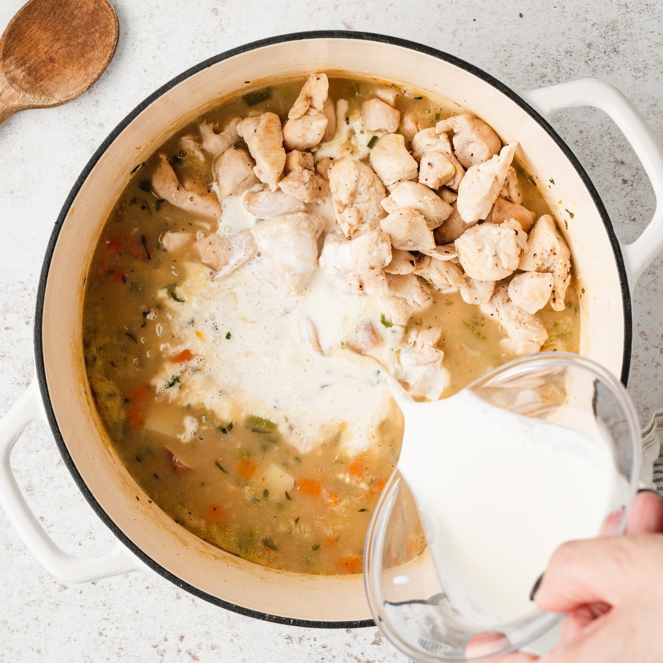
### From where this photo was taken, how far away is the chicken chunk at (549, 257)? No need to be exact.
421 millimeters

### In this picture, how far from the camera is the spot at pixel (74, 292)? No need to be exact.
428 millimeters

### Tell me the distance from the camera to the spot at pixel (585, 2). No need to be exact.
428 millimeters

